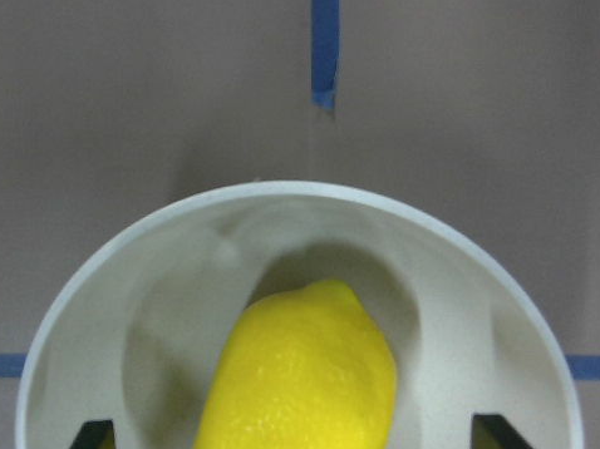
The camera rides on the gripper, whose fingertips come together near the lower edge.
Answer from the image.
how far from the lemon at (295, 425) are the gripper tips right now

0.6 centimetres

